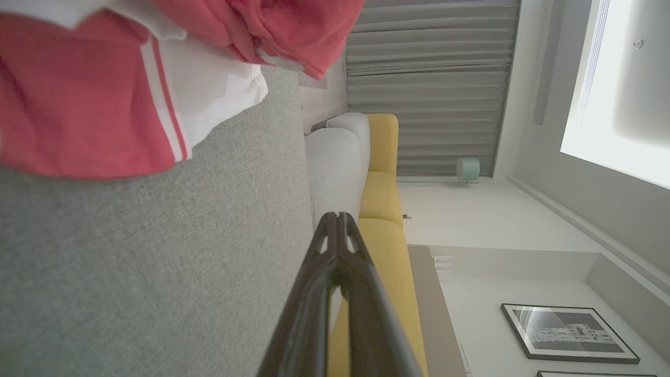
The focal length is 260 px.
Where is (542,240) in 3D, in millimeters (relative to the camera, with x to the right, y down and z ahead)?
(1676, 332, 2025)

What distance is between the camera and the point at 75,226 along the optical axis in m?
0.093

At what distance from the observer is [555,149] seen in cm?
270.1

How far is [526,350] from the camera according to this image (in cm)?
134.1

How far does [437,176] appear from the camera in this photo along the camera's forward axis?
3.725m

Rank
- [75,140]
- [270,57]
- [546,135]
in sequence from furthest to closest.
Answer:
[546,135]
[270,57]
[75,140]

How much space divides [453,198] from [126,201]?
3.190m

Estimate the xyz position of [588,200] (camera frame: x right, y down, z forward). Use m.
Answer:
(2.342, 0.005, 2.269)

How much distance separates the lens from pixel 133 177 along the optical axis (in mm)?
106

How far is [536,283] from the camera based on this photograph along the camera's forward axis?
187.4 cm

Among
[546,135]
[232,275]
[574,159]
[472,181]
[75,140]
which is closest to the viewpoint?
[75,140]

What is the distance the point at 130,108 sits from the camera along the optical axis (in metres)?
0.103

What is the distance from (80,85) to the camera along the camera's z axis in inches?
3.12

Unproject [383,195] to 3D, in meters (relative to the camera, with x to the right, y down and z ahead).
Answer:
(0.418, -0.041, 2.198)

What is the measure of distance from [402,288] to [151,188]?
1179mm

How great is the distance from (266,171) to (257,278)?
0.096m

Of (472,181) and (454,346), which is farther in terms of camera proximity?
(472,181)

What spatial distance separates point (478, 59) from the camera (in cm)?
312.3

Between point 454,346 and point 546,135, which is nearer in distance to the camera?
point 454,346

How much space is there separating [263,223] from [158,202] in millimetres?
108

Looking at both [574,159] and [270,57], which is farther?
[574,159]

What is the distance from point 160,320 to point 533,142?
3.948m

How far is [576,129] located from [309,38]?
331.3cm
